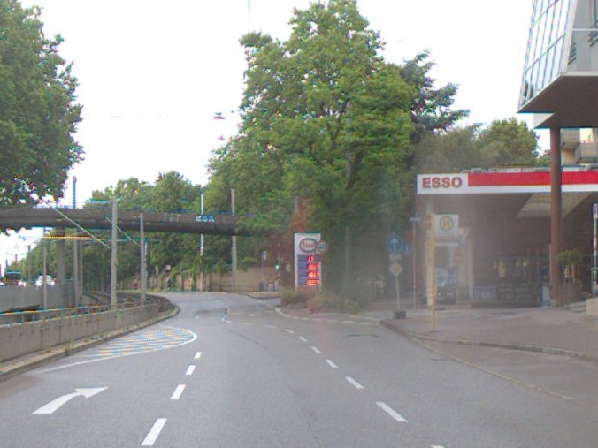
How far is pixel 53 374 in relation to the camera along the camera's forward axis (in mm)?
25753

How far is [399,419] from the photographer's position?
17745mm

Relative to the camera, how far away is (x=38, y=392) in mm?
21160

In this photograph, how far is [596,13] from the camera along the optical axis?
46.2 metres

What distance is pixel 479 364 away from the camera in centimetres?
3037

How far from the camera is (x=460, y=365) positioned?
30558 mm

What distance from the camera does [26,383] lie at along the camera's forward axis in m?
23.6
